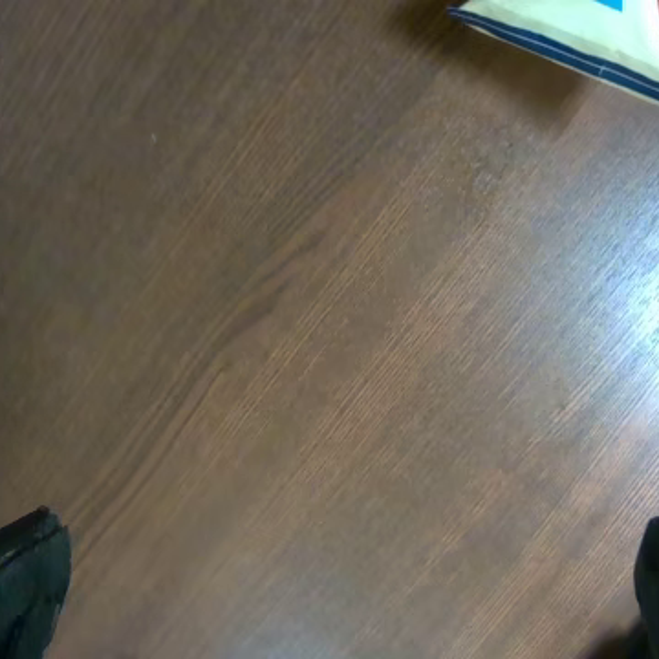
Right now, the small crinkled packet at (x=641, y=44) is 28 cm from the gripper tips.
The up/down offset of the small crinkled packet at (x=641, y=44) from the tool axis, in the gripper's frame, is 8 cm up.
